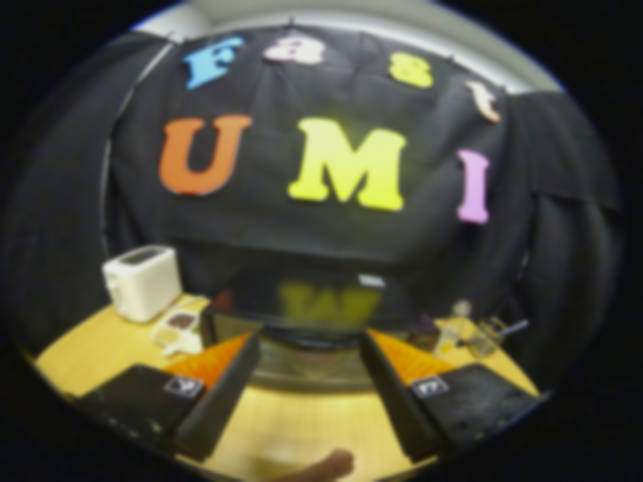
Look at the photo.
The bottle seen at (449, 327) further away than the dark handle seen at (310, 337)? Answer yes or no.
yes
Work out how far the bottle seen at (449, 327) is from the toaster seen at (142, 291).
65.1 centimeters
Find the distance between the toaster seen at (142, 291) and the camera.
34.1 centimeters
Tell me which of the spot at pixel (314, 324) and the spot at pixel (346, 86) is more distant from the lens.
the spot at pixel (346, 86)
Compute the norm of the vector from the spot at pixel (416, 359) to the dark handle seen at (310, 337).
14.2 centimeters
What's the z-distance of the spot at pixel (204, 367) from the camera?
8.1 centimeters
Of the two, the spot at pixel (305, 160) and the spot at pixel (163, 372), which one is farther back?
the spot at pixel (305, 160)
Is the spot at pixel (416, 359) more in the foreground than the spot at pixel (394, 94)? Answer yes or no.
yes
